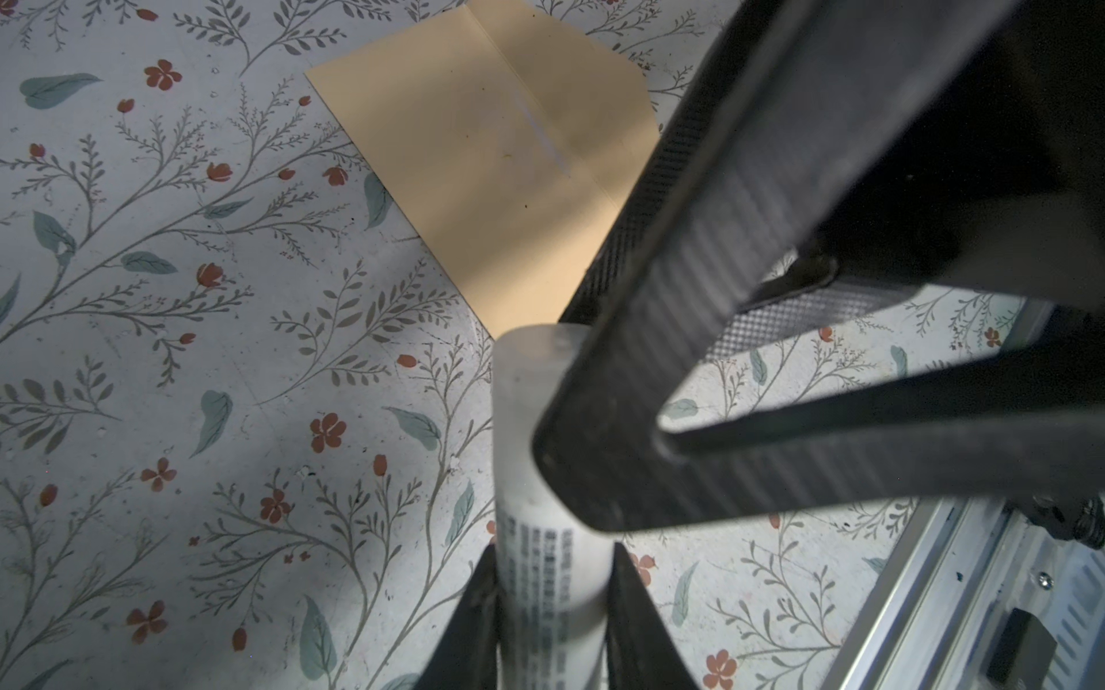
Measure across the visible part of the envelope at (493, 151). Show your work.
Real size ≈ 15.7 cm
Endpoints: (405, 214), (626, 58)
Apparent size = √((626 - 405)² + (214 - 58)²) = 271 px
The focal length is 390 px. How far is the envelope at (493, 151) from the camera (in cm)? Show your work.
Depth = focal length · real size / apparent size = 390 · 15.7 / 271 = 22.6 cm
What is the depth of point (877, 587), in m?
0.230
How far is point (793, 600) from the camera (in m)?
0.218
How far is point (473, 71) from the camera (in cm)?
24.5
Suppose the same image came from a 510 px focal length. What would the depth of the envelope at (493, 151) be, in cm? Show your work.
Depth = focal length · real size / apparent size = 510 · 15.7 / 271 = 29.5 cm
